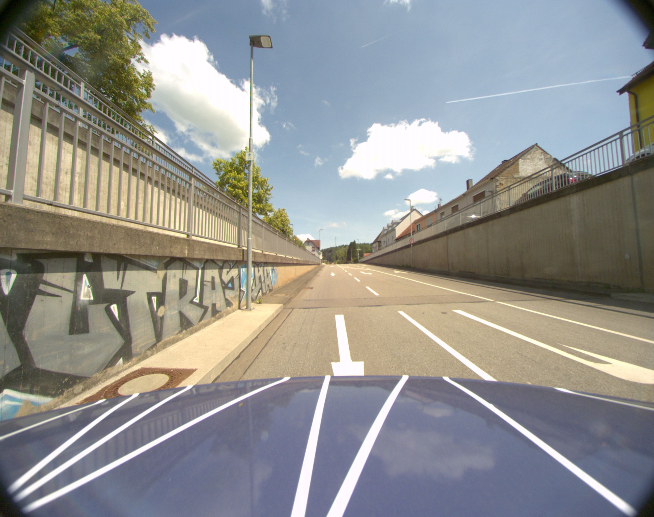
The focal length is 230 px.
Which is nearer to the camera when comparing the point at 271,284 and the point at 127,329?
the point at 127,329

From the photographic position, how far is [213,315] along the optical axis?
5.19m

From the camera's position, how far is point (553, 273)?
10251mm

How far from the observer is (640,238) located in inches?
289

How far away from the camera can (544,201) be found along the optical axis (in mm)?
10557

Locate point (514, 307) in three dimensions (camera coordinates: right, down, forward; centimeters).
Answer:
(576, 144, 708)

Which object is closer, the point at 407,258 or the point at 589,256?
the point at 589,256

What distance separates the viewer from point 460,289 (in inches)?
436

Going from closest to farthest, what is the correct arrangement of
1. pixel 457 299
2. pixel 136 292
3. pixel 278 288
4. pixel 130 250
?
1. pixel 130 250
2. pixel 136 292
3. pixel 457 299
4. pixel 278 288

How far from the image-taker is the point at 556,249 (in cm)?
1011

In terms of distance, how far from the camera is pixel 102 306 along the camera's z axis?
2.66 meters

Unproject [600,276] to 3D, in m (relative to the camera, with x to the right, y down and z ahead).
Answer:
(10.08, 0.55, 8.50)

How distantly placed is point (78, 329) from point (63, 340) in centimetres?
16

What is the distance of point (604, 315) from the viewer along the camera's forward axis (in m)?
5.96

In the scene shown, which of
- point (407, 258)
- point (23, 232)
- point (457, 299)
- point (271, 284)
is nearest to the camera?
point (23, 232)

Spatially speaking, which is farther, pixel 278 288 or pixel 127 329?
pixel 278 288

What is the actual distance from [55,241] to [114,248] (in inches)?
23.4

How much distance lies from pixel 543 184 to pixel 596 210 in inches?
116

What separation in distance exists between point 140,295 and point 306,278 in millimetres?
15156

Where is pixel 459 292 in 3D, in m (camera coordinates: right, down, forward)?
(6.01, 1.43, 10.48)

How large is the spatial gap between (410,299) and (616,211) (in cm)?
754

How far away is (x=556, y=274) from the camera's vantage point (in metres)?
10.1

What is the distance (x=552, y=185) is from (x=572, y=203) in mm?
1347
